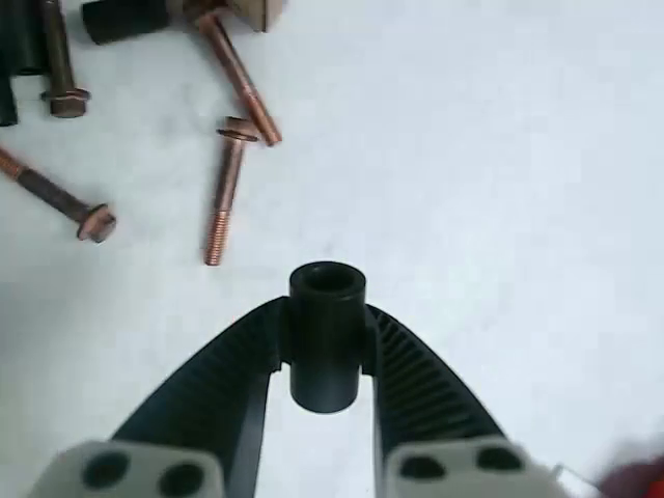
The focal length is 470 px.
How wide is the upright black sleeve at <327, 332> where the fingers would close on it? about 2.1 centimetres
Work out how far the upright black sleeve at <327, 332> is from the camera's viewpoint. about 12.0 centimetres
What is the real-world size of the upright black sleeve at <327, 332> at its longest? about 4.3 centimetres
